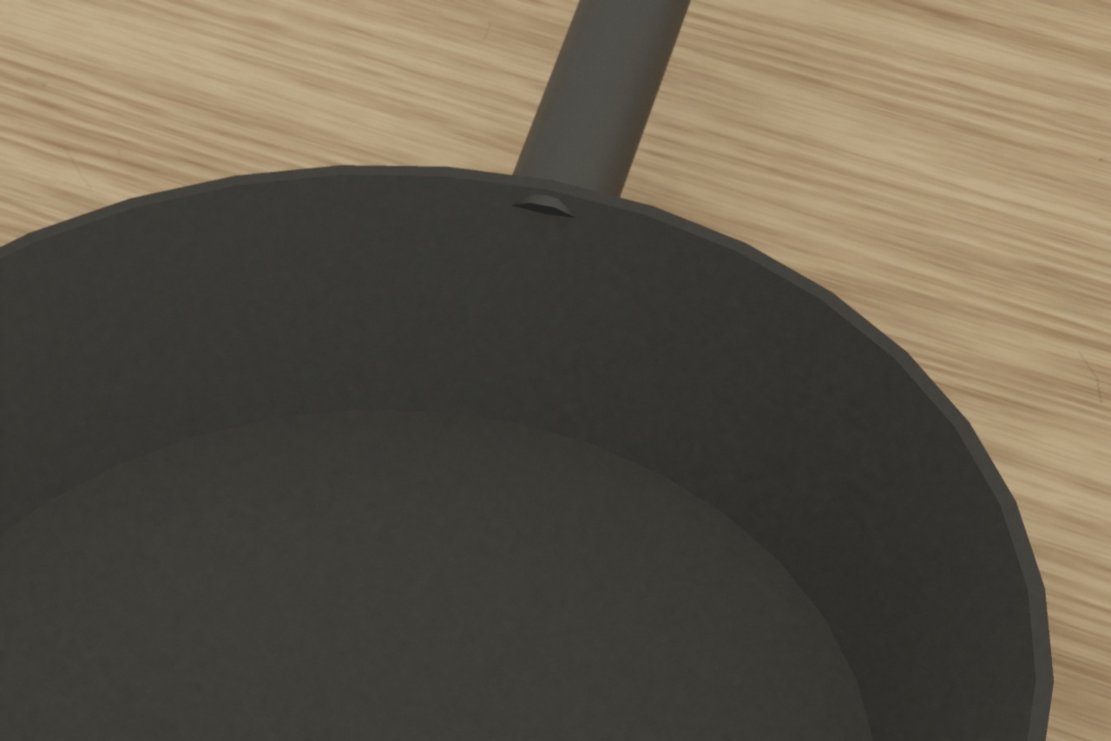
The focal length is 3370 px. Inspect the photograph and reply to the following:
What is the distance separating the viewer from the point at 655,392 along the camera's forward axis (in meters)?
0.655

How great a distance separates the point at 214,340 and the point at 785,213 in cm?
13.1

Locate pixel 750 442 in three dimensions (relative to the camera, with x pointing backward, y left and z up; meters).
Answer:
(-0.645, -0.037, -0.014)

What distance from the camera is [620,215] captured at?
25.68 inches

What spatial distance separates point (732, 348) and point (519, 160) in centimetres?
6.0

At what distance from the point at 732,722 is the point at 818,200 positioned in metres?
0.150

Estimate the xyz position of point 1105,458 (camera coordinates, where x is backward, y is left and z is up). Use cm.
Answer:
(-66.5, -10.8, -1.7)

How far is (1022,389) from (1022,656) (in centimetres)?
11.7

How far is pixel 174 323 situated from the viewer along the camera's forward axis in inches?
26.01

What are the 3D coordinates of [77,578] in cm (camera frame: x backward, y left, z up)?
(-63.9, 9.1, -3.9)

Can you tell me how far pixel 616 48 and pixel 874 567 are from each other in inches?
4.92

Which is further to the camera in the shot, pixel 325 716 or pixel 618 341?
pixel 618 341

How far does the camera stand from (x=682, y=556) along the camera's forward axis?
0.642m

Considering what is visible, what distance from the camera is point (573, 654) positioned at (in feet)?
2.048

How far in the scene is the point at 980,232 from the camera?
0.714 meters

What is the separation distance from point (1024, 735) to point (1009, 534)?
0.146 feet

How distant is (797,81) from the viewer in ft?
2.461

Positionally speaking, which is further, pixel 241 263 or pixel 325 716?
pixel 241 263

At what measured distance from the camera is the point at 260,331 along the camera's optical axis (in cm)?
66.5

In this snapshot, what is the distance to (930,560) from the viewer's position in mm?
607
